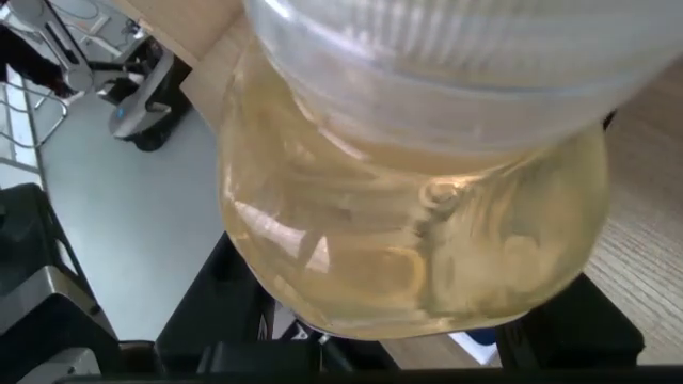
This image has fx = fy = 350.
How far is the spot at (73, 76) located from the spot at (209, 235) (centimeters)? 94.7
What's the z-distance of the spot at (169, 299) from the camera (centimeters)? 146.7
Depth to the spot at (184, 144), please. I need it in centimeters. 178.0
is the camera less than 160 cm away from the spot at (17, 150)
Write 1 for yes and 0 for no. 0
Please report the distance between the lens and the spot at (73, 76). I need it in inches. 60.8
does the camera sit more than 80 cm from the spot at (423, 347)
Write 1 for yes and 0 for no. 0
